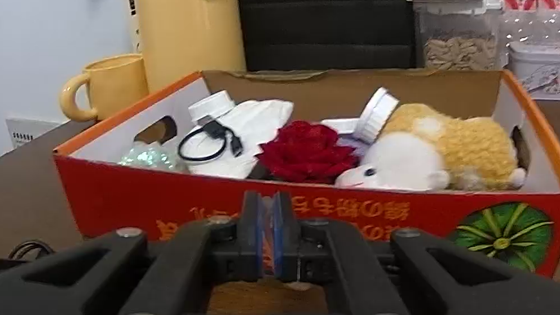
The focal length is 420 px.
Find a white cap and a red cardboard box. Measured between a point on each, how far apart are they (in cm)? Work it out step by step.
White cap: pixel (382, 104), depth ≈ 28.5 cm
Red cardboard box: pixel (520, 228), depth ≈ 17.0 cm
Gap in the image plane ≈ 7.3 cm
Depth gap = 28.5 - 17.0 = 11.5 cm
Straight-line distance = √(gap in the image plane² + depth gap²) = √(7.3² + 11.5²) = 13.6 cm
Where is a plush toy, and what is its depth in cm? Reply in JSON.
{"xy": [404, 162], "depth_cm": 23.5}
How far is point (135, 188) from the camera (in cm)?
24.7
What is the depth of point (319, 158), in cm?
25.3
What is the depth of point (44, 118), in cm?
112.2
